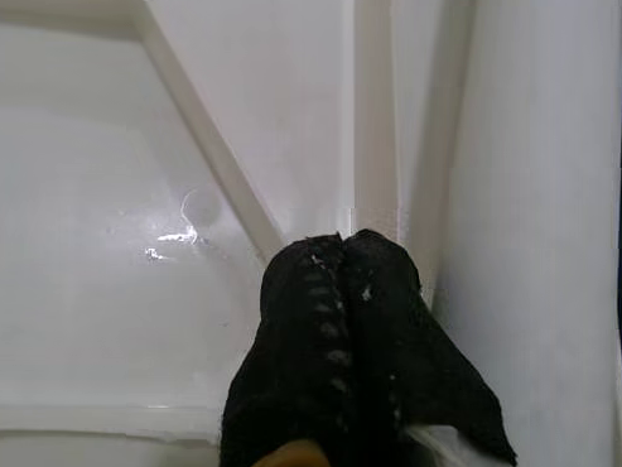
Input: Tell me the distance from the camera to the spot at pixel column 524, row 407.
Output: 0.091 m.
Input: Which one is deeper in the image, the spot at pixel column 234, row 144 or the spot at pixel column 312, row 360?
Output: The spot at pixel column 234, row 144.
Input: Looking at this photo, what's the depth of the spot at pixel column 560, row 365?
Output: 0.094 m.
Input: Which object, the spot at pixel column 540, row 412 or the spot at pixel column 20, row 217, has more distance to the camera?
Output: The spot at pixel column 20, row 217.
Input: Guess how far the spot at pixel column 223, row 128 is from the lens.
Output: 0.128 m.
Input: Please determine how far apart the spot at pixel column 540, row 412 and the spot at pixel column 20, row 217 are.
Output: 0.119 m.
Input: How far from the spot at pixel column 560, row 365 is the spot at pixel column 524, row 407?
Output: 0.010 m.
Input: How far is the spot at pixel column 312, row 360 located from the spot at pixel column 234, row 144?
Output: 0.079 m.
